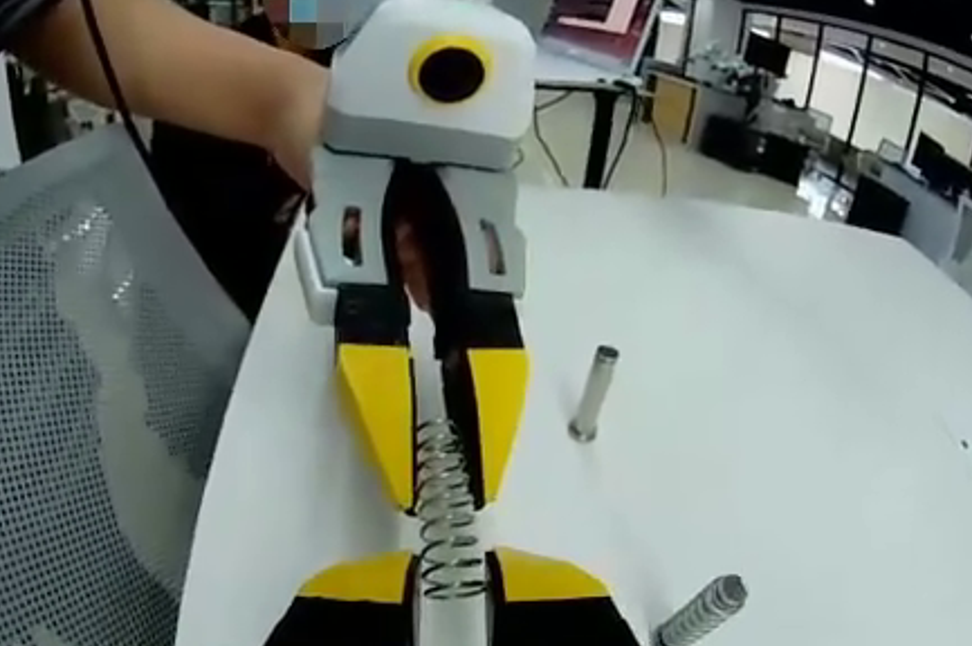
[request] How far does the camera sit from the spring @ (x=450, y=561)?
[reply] 5 inches
